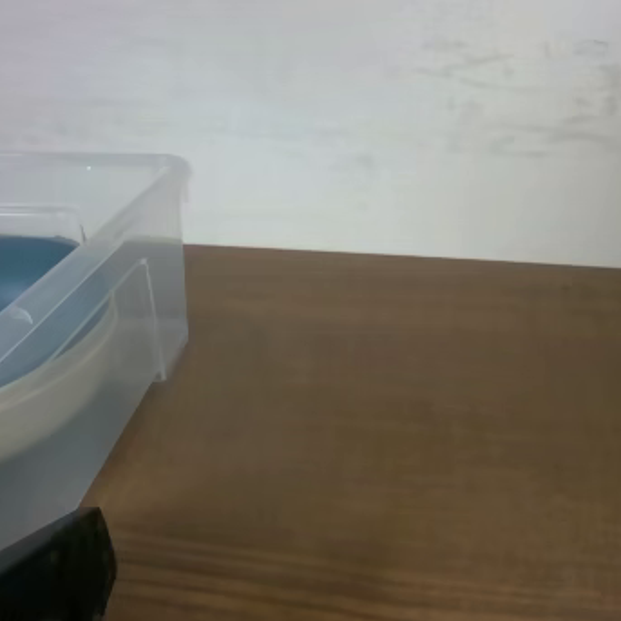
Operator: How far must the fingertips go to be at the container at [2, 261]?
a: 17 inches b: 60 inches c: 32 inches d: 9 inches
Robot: a
